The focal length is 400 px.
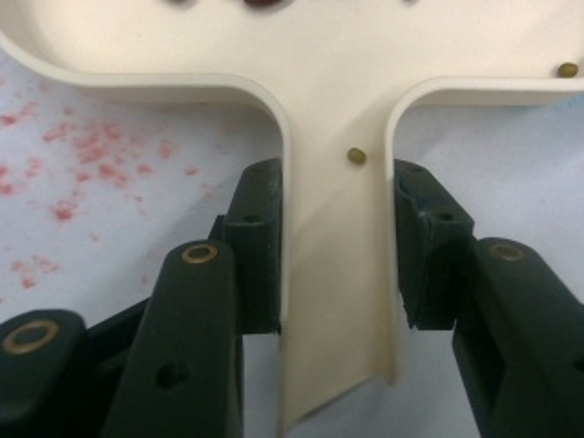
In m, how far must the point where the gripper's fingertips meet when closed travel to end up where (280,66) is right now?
0.038

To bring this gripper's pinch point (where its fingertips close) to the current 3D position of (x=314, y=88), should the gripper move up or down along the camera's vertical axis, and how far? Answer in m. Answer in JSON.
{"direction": "up", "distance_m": 0.029}

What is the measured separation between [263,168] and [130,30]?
0.182ft

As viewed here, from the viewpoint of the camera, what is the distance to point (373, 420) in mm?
107

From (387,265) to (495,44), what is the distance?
0.066 m

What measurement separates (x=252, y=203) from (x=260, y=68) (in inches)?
1.88

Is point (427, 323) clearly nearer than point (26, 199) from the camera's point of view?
Yes

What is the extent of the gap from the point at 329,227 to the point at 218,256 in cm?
4.1

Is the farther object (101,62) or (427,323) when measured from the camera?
(101,62)

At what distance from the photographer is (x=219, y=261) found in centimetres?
6.0

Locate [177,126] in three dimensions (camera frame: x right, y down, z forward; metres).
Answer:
(-0.032, -0.026, 0.114)

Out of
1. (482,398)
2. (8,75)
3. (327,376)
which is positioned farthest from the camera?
(8,75)

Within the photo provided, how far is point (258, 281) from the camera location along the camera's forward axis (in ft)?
0.219

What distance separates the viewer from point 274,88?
10.2 centimetres

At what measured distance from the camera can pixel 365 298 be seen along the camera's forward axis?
95 mm

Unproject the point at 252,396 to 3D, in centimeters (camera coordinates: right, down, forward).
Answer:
(-1.1, 4.9, 11.0)

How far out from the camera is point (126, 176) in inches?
4.49

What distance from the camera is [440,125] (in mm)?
111

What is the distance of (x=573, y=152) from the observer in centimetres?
10.9

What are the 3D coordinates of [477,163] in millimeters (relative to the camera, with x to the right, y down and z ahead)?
(53, -16, 110)

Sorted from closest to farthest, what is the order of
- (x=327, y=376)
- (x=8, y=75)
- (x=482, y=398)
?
(x=482, y=398) < (x=327, y=376) < (x=8, y=75)

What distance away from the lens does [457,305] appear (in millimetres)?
69

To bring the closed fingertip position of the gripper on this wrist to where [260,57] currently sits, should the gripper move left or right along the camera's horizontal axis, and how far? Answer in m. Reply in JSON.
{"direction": "left", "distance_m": 0.018}

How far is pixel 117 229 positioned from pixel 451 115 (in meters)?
0.100

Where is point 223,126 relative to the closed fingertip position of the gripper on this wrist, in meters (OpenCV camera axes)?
(-0.030, -0.022, 0.006)

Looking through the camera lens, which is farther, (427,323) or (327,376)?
(327,376)

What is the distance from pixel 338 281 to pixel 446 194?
0.034 metres
